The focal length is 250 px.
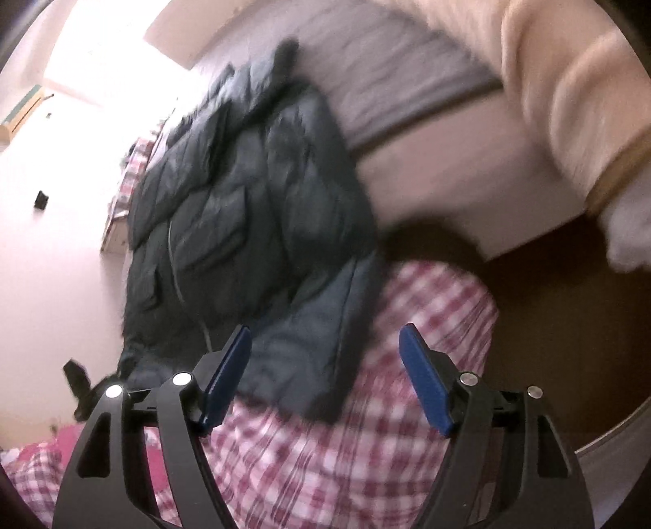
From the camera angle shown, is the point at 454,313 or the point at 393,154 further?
the point at 393,154

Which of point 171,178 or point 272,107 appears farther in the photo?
point 171,178

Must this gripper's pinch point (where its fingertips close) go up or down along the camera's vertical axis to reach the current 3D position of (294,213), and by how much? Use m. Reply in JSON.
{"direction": "up", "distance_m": 0.081}

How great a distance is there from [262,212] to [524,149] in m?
0.227

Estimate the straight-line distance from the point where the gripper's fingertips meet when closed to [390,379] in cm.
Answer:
5.3

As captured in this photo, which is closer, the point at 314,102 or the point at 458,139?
the point at 458,139

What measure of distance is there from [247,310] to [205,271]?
7.2 cm

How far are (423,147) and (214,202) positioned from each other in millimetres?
216

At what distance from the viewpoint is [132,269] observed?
1.342 feet

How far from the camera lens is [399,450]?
120mm

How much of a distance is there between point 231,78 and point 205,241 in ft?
1.017

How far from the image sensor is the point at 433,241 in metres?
0.173

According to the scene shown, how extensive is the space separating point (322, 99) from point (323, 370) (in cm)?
23.6

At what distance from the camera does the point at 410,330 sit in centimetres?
10.4

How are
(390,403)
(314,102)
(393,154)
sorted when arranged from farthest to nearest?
(314,102) → (393,154) → (390,403)

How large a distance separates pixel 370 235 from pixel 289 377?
115 mm

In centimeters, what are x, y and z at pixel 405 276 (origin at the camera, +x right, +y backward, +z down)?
(5.5, -16.1, 0.5)

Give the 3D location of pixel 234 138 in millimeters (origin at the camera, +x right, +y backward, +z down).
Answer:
(-111, -273, -162)

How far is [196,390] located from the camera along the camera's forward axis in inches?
2.75

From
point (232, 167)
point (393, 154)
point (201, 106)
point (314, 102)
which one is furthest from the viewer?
point (201, 106)

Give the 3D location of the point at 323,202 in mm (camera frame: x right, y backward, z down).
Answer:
(0, -190, -51)

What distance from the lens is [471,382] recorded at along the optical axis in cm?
6.7

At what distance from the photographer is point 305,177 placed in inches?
7.93

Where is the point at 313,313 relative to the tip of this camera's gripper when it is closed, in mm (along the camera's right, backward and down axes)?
(-8, -51, -4)

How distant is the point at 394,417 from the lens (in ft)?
0.425

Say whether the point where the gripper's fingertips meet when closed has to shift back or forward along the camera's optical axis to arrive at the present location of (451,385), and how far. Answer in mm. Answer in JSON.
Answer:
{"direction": "back", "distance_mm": 59}

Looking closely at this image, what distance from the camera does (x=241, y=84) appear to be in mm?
282
